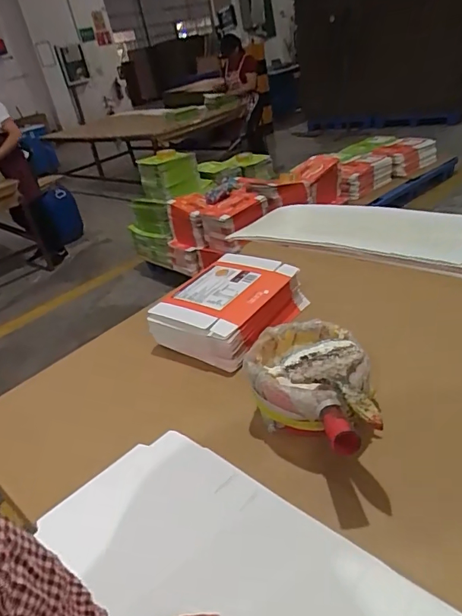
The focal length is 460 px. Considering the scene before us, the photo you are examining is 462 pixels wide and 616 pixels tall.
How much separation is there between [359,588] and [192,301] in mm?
682

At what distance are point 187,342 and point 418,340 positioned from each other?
0.640 metres

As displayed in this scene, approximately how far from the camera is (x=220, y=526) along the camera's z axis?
2.116 feet

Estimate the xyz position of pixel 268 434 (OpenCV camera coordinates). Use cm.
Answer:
(6.3, 21.6, 78.9)

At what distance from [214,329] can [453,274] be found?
2.065 feet

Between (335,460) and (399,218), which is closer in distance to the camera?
(335,460)

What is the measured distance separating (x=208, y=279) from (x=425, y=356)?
0.599m

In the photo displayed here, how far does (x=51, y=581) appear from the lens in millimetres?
427

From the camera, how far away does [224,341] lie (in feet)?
3.054

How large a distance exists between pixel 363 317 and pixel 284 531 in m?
0.878

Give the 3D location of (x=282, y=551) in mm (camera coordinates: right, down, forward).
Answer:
(64, 302, 575)

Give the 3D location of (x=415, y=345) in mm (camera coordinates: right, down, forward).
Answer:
(490, 100, 1233)

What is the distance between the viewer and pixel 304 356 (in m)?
0.739

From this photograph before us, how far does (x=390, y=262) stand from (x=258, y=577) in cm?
91.9

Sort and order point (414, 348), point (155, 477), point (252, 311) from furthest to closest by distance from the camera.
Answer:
point (414, 348)
point (252, 311)
point (155, 477)

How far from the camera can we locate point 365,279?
4.356ft

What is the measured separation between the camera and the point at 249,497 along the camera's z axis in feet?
2.175

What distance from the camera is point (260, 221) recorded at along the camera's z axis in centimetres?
176.5

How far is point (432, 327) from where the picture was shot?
121.6cm

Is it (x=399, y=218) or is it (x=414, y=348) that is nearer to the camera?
(x=414, y=348)

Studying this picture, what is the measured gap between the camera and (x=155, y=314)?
1027 millimetres

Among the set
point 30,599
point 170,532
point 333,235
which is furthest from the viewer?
point 333,235

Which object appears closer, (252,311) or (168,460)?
(168,460)
